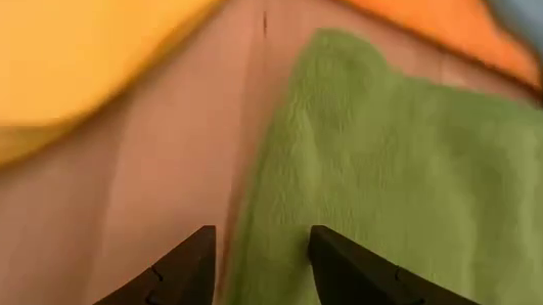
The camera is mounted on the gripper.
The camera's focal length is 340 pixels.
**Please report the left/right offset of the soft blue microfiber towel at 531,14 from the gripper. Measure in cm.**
12 cm to the right

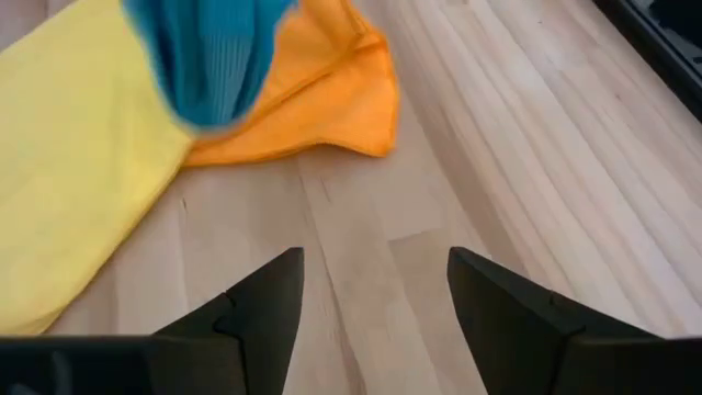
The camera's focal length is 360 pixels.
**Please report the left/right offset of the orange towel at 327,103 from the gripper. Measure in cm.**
3 cm to the left

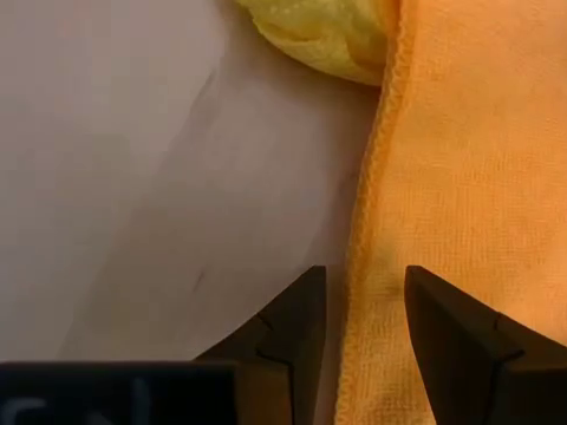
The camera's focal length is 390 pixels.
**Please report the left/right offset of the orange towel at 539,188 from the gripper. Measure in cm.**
6 cm to the right

